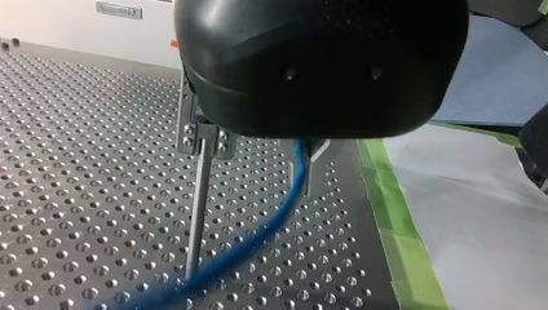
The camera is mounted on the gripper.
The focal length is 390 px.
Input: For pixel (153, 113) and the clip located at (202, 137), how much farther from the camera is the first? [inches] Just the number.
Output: 11.0
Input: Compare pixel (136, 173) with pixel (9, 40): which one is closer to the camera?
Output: pixel (136, 173)
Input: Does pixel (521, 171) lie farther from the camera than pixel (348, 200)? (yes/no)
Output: Yes.
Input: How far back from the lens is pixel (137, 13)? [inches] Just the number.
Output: 40.7
